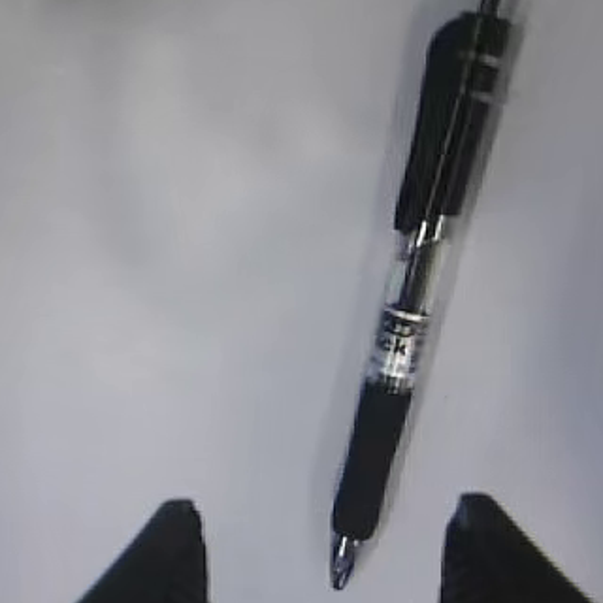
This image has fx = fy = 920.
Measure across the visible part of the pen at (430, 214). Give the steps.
True size ≈ 13.5 cm
Endpoints: (353, 569), (475, 11)
Size in pixels = √((475 - 353)² + (569 - 11)²) = 571 px
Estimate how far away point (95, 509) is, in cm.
25.2
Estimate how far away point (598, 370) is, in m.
0.209
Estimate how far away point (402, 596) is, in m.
0.233
